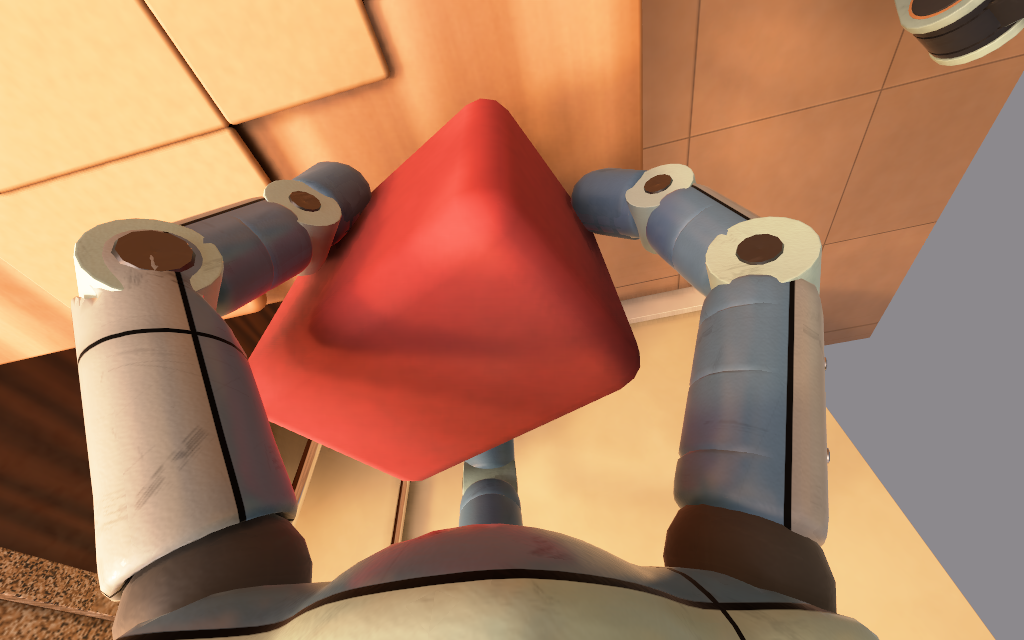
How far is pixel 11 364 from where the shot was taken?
1.774 ft

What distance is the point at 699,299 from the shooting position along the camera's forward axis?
1.215 metres

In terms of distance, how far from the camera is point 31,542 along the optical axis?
0.526 metres

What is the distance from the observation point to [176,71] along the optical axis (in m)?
0.127

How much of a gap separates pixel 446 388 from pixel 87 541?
84.5cm

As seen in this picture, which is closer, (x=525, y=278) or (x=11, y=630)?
(x=525, y=278)

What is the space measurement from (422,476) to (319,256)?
6.5 centimetres

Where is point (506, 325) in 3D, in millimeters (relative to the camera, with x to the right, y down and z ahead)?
(-1, 1, 74)

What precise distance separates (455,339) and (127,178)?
163mm

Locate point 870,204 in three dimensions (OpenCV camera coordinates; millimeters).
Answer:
(983, -317, 1088)

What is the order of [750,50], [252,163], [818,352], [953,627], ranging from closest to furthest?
[818,352]
[252,163]
[953,627]
[750,50]

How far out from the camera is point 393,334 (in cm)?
7.4

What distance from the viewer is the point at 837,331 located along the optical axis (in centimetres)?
144.4

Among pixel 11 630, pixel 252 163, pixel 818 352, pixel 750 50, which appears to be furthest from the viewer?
pixel 750 50

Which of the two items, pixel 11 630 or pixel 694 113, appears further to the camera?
pixel 694 113

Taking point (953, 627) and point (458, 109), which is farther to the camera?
point (953, 627)

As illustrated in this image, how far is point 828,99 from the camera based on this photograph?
89.7 cm

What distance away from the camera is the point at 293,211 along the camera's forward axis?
87 mm

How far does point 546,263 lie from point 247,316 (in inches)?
43.47

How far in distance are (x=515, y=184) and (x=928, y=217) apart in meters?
1.606

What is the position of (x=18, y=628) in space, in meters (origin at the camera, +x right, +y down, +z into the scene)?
(-0.589, 0.368, 0.474)

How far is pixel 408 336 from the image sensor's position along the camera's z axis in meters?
0.074

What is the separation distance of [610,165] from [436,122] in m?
0.070
